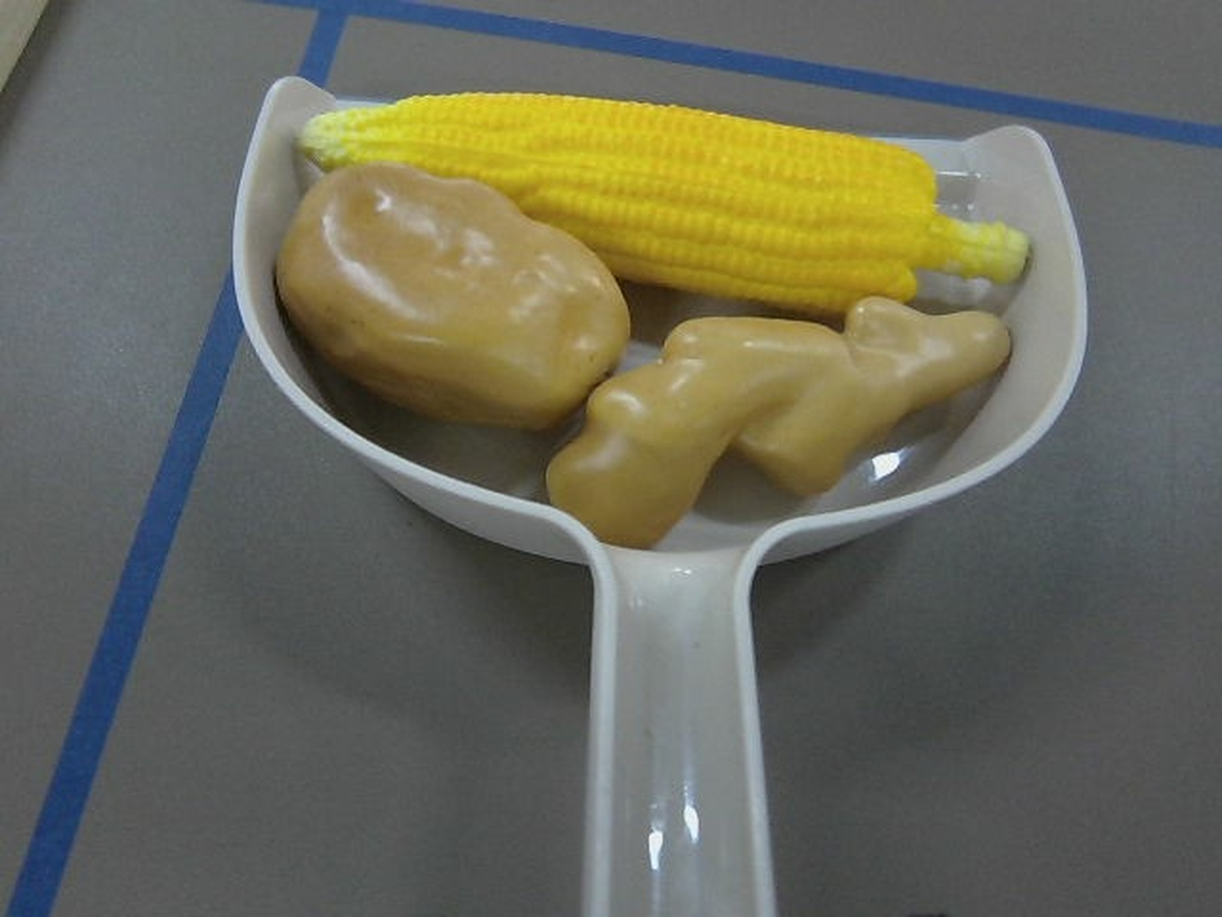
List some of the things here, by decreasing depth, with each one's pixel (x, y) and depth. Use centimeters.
yellow corn cob: [697, 201]; 22.9 cm
tan ginger root: [797, 400]; 21.4 cm

